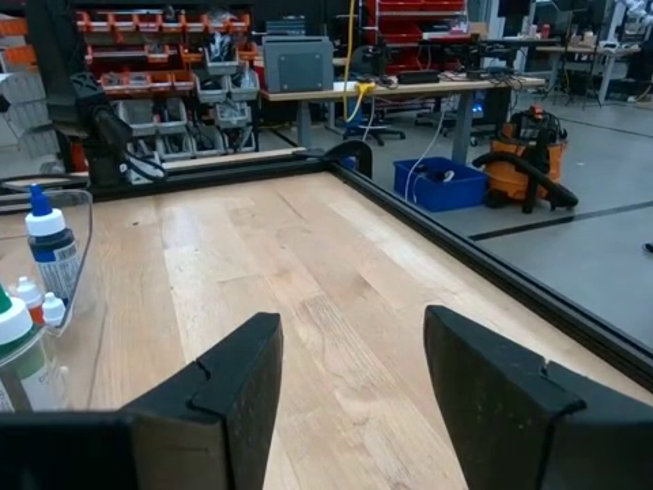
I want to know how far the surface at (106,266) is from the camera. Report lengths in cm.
48.7
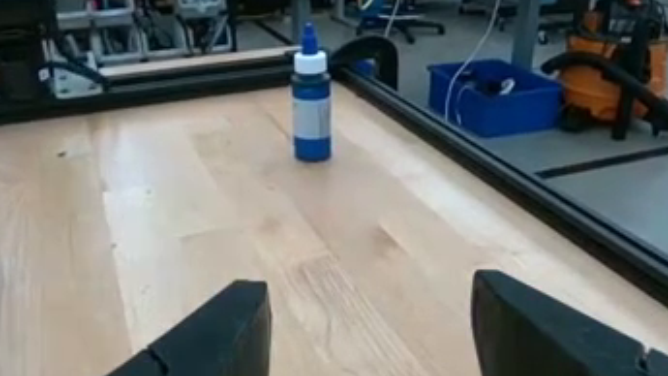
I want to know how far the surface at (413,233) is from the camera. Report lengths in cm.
45.5
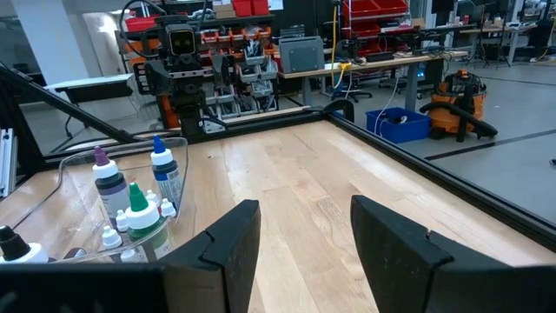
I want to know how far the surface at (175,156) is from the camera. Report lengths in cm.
62.3
